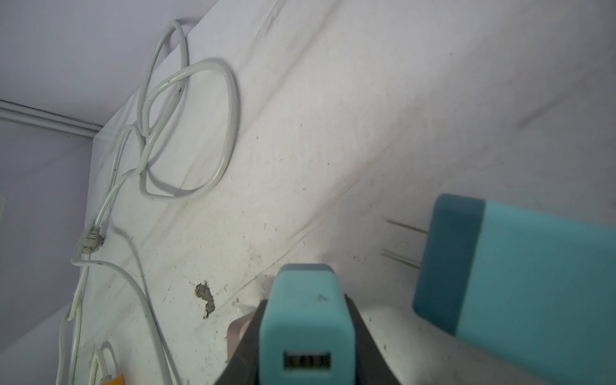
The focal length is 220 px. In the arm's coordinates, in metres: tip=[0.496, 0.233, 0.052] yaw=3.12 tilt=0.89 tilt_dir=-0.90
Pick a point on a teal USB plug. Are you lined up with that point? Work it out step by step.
Teal USB plug: pixel (305, 333)
Spot straight below the gripper: (336, 293)
Error right in the image: about 0.026 m (measured parallel to the ground, though from here the point appears left of the landing spot)
Error up in the image: about 0.008 m (measured parallel to the ground, though from here the point appears below the landing spot)
Image right, in the arm's axes = (cos(yaw), sin(yaw)) = (cos(3.12), sin(3.12)) = (-1.000, 0.022)
Image up, in the arm's axes = (-sin(yaw), cos(yaw)) = (-0.022, -1.000)
Move = error right * image right + error up * image up = 0.026 * (-1.000, 0.022) + 0.008 * (-0.022, -1.000) = (-0.026, -0.007) m
Target = tip + move = (0.496, 0.233) + (-0.026, -0.007) = (0.470, 0.226) m
Distance to move = sqrt((-0.026)^2 + (-0.007)^2) = 0.027 m
Lined up (within 0.02 m)? 0.027 >= 0.02, so no
